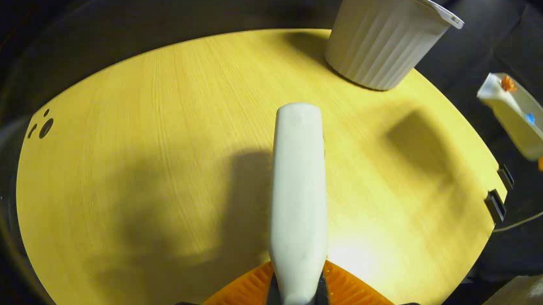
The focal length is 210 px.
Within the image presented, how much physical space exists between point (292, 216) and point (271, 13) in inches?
14.90

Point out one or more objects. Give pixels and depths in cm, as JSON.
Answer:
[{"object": "tabletop", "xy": [154, 146], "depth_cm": 19.2}]

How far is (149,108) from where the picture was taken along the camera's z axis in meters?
0.216

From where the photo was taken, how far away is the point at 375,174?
196mm

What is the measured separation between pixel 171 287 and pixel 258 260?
8.4cm

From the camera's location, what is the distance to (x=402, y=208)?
0.178 metres

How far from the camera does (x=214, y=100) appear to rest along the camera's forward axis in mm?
227

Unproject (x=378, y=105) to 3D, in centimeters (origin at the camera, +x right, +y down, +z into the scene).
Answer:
(14.7, -7.9, 25.5)

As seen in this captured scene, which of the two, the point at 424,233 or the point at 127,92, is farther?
the point at 127,92

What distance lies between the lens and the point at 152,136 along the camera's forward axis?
0.198 metres

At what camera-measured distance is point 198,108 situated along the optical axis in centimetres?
21.9

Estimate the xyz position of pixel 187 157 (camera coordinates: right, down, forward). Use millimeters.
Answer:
(-82, 5, 188)

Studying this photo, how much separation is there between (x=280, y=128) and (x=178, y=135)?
0.123 metres

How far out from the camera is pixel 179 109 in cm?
21.7

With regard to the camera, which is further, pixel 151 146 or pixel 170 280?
pixel 151 146

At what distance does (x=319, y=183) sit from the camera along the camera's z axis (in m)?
0.114

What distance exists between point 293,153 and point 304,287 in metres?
0.088
